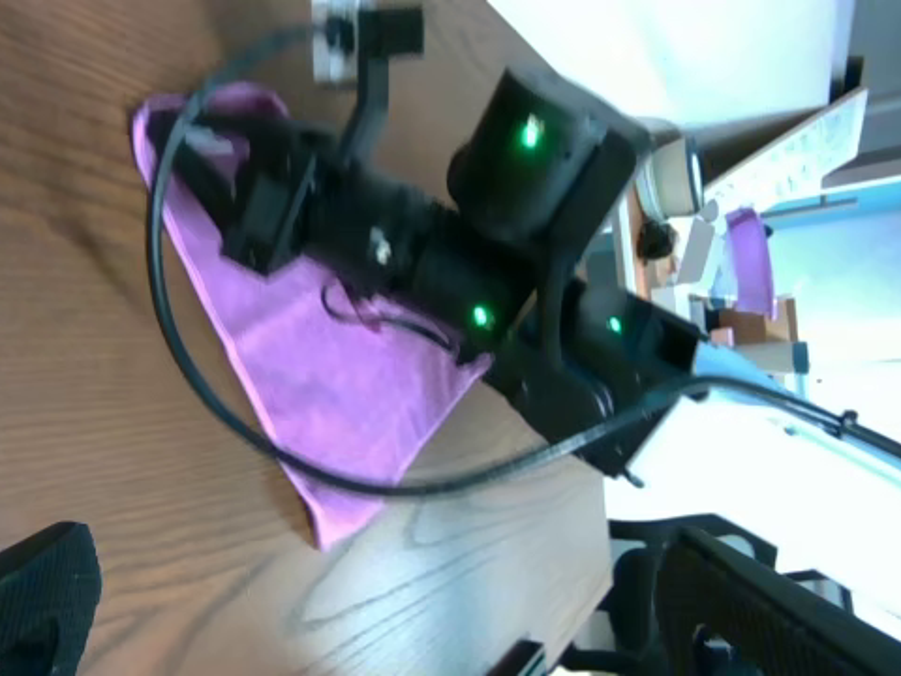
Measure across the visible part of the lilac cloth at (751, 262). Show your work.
Actual size ~ 29.2 cm
Endpoints: (745, 209), (757, 313)
Size in the image = sqrt((757 - 745)**2 + (313 - 209)**2) = 105 px
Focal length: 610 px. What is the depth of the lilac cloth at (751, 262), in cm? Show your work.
Distance = focal length * actual size / size in the image = 610 * 29.2 / 105 = 169.6 cm
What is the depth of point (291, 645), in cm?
38.0
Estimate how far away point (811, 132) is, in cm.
130.8
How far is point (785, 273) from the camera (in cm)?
289.6
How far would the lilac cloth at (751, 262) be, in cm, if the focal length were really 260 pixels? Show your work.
Distance = focal length * actual size / size in the image = 260 * 29.2 / 105 = 72.3 cm
